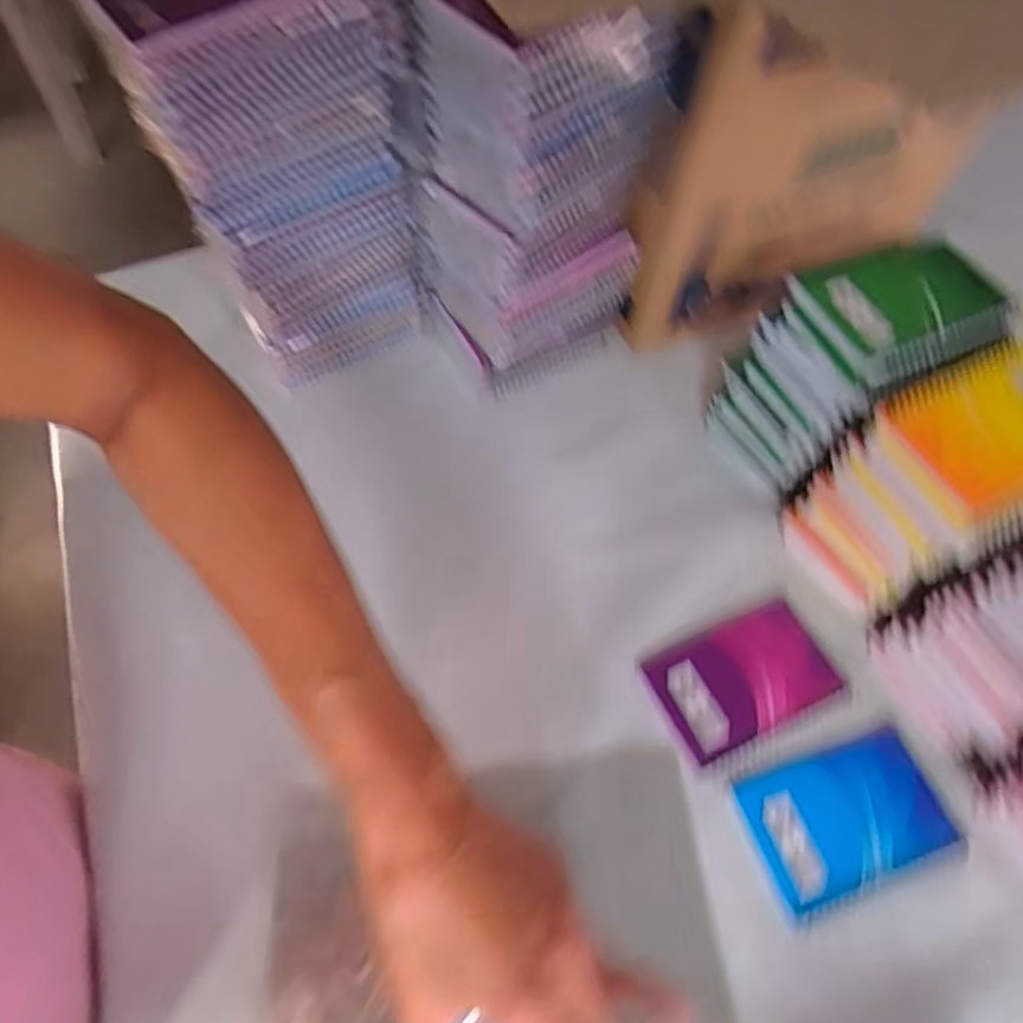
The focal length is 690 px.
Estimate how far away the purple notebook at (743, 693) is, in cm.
47.3
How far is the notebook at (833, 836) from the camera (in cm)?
43.3
